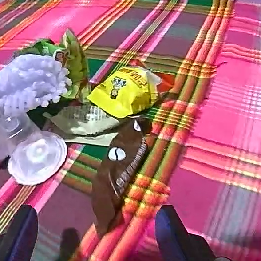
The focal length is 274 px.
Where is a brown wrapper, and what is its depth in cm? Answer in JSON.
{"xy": [121, 173], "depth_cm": 16.4}
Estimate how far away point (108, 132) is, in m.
0.201
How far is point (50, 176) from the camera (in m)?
0.189
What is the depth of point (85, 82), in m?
0.218
